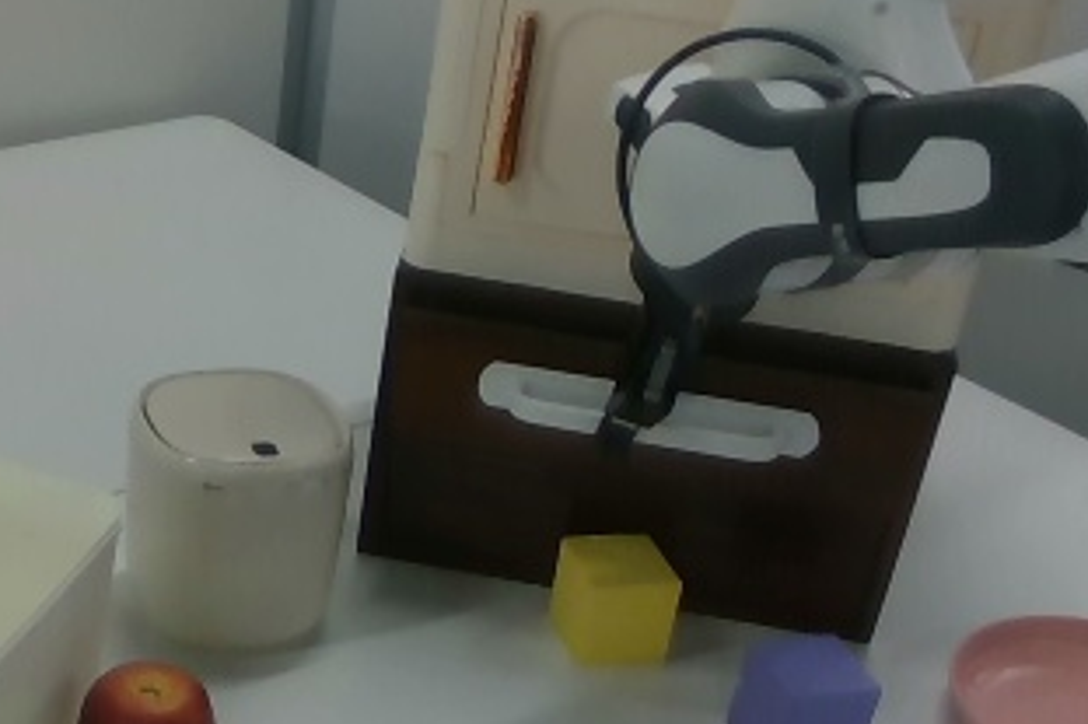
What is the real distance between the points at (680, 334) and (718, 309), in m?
0.026
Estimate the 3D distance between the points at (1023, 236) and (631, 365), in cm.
40.9
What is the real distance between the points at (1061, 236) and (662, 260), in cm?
20.8
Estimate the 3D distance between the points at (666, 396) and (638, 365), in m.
0.052
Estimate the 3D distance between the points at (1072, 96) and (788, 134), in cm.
13.3
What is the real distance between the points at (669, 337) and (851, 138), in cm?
30.3
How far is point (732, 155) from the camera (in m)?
0.933
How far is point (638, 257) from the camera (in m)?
1.167
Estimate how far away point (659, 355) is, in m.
1.177
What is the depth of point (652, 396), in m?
1.176
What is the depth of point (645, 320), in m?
1.193
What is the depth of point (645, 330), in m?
1.199
